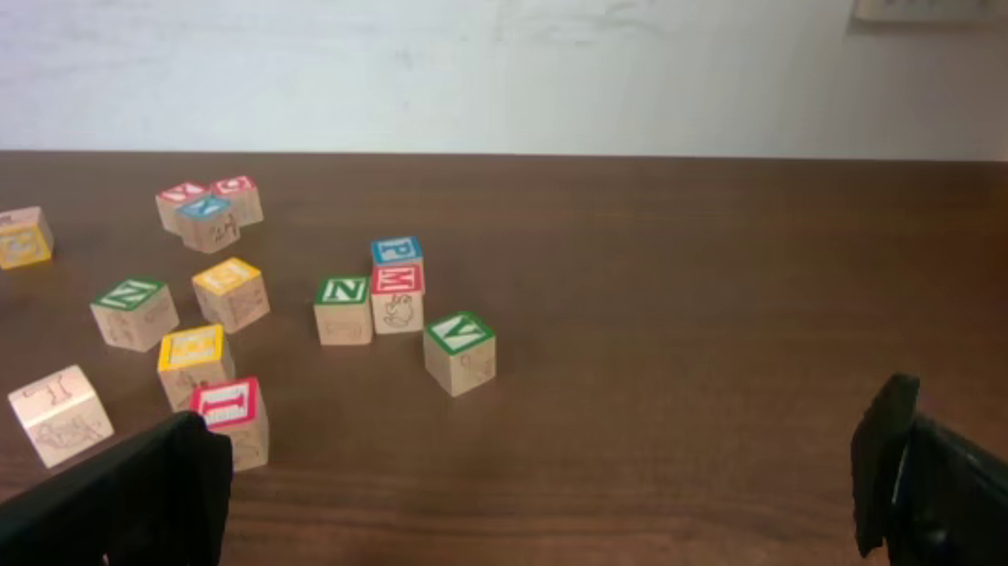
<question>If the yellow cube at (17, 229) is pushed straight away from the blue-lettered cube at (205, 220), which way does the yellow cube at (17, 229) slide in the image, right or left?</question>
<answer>left</answer>
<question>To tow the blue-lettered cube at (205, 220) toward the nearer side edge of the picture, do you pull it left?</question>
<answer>yes</answer>
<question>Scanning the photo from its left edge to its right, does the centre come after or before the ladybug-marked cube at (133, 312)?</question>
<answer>after</answer>
